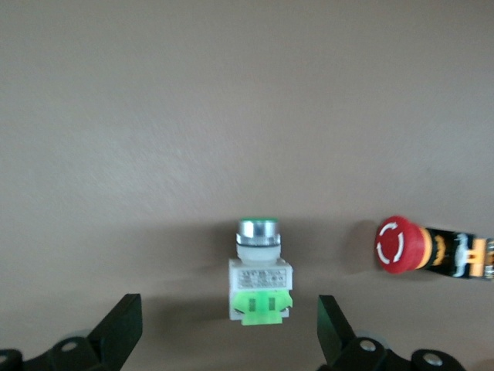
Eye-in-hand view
1. Is the light-green block near (261,277) leftward or rightward of the gripper?
Right.
2. The red cap near (421,251) — depth?
About 185mm.
3. teleop check: sideways distance from claw to the red cap near (421,251)?
117mm right.
